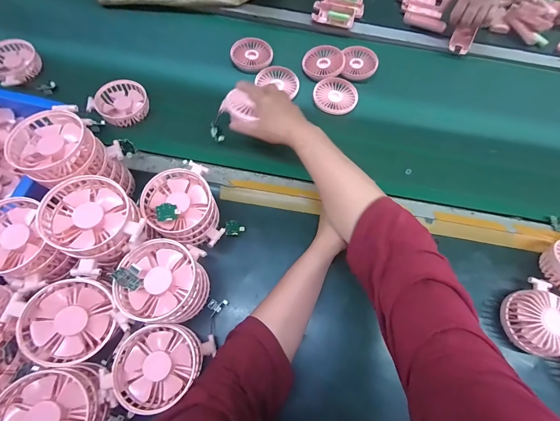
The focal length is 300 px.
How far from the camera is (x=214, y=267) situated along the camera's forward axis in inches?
18.14

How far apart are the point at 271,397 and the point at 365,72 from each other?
2.068 ft

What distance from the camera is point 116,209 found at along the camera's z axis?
364mm

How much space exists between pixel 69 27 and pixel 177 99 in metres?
0.240

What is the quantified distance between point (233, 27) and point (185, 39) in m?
0.120

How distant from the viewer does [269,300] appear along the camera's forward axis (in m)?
0.404

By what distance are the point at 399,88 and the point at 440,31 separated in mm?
196

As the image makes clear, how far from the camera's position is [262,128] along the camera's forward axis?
0.464 metres

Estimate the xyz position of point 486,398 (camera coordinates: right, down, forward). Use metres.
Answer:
(0.141, 0.127, 0.203)

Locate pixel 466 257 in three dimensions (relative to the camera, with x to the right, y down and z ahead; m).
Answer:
(0.298, 0.075, 0.475)

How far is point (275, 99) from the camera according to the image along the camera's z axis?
0.472 metres

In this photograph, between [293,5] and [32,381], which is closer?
[32,381]

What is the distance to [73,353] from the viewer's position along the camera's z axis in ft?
1.139

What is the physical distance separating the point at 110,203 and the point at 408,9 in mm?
779

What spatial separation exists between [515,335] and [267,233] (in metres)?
0.386

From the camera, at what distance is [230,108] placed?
19.14 inches

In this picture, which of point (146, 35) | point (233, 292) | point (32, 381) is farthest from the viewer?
point (146, 35)

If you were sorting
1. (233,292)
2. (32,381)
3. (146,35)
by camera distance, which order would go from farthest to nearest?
(146,35)
(233,292)
(32,381)

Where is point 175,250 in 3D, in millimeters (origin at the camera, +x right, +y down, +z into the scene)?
(-131, 50, 375)

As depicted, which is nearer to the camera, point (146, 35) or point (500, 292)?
point (500, 292)

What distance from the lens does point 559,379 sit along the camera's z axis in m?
0.430

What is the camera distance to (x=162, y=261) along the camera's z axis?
0.354 m

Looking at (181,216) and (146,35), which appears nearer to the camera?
(181,216)
